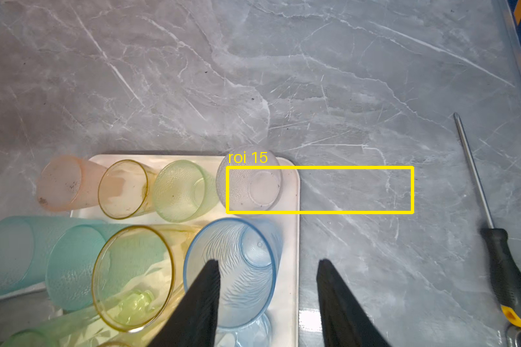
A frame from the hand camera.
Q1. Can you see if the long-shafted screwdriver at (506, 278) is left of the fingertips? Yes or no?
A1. no

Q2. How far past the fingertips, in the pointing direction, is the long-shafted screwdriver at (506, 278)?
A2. about 9.7 cm

